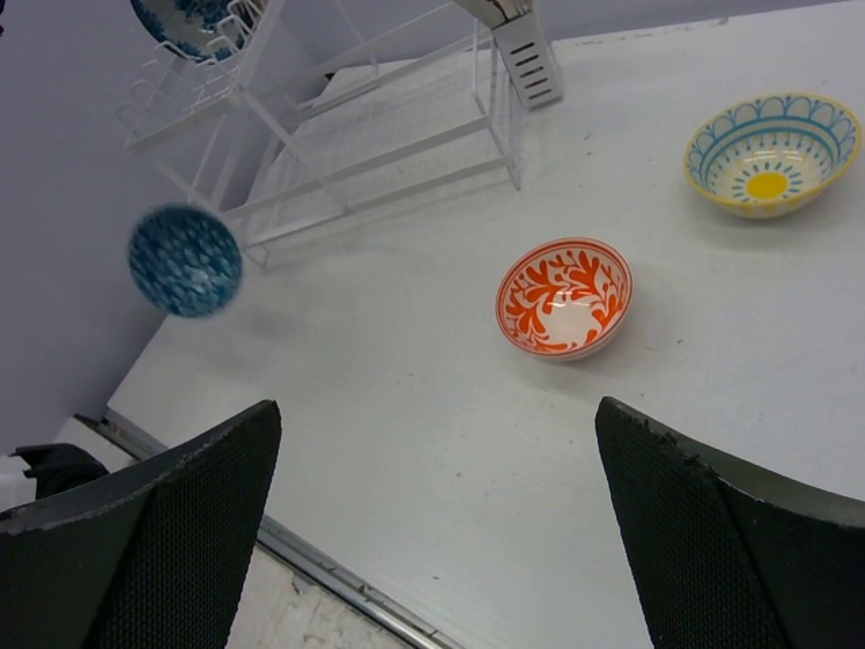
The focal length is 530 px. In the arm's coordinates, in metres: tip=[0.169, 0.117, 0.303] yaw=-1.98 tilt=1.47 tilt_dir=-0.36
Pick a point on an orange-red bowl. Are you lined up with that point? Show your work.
Orange-red bowl: at (562, 300)
Going straight down, the gripper lands at: (633, 565)
Gap right in the picture: about -0.017 m
Gap up in the picture: about 0.220 m
Picture right, in the arm's axes = (cos(yaw), sin(yaw)) = (cos(-1.98), sin(-1.98)) = (-0.398, -0.917)
Picture up, in the arm's axes = (-sin(yaw), cos(yaw)) = (0.917, -0.398)
Move = gap right * picture right + gap up * picture up = -0.017 * (-0.398, -0.917) + 0.220 * (0.917, -0.398) = (0.209, -0.072) m
Goal = tip + move = (0.169, 0.117) + (0.209, -0.072) = (0.378, 0.045) m
Length of the move = sqrt(0.209^2 + (-0.072)^2) = 0.221 m
Lined up (within 0.02 m)? 0.221 >= 0.02, so no
